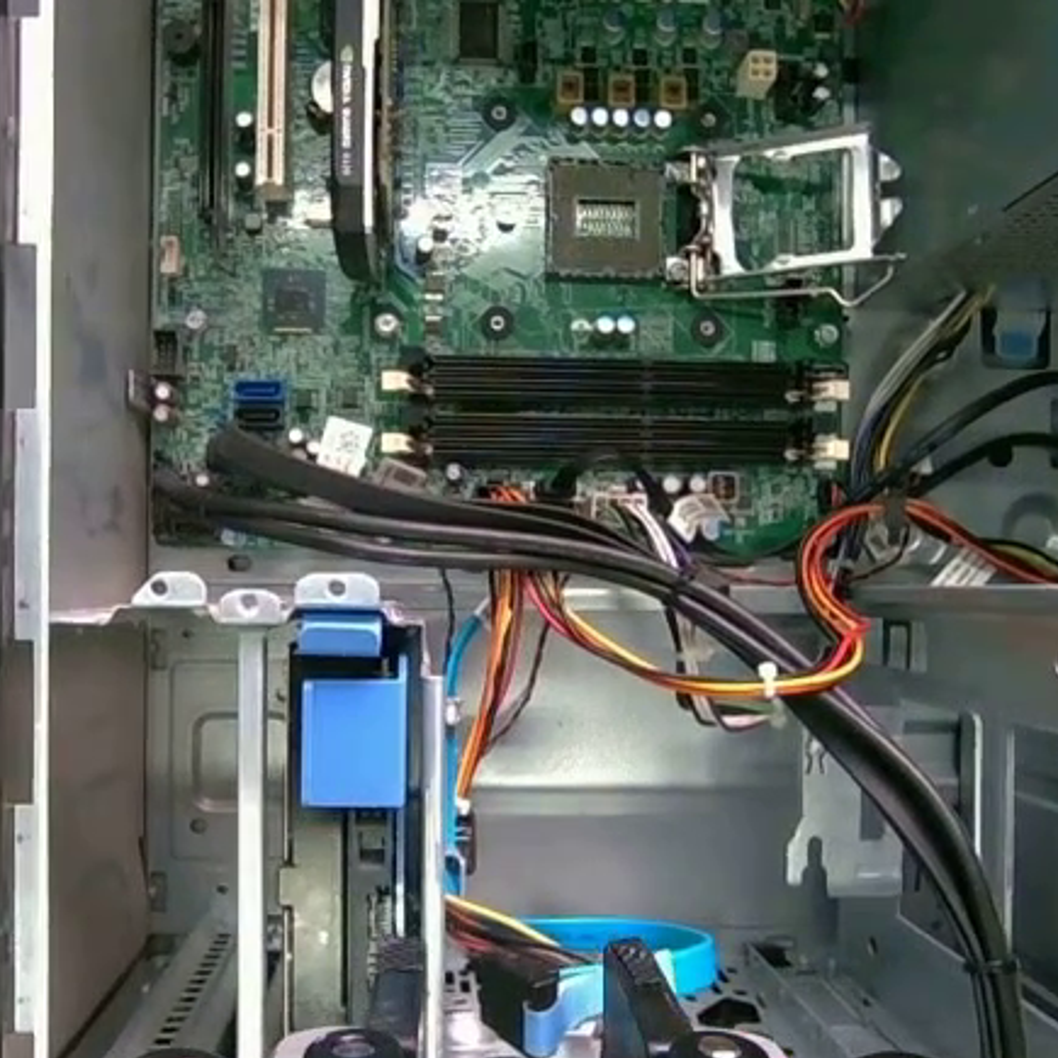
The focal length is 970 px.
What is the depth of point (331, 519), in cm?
26.8
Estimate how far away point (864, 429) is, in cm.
33.8
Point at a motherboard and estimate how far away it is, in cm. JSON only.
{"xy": [439, 212], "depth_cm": 33.9}
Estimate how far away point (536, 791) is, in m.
0.358
